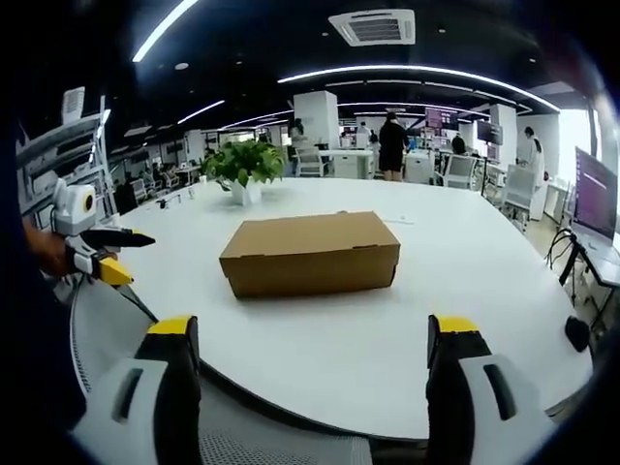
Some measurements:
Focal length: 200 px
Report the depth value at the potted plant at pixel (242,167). 31.2 inches from the camera.
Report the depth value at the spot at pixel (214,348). 9.6 inches from the camera.
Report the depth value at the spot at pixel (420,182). 112.0 inches from the camera.
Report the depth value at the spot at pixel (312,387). 7.6 inches from the camera.
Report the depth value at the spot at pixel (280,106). 212.8 inches from the camera.
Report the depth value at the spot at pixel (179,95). 137.5 inches from the camera.
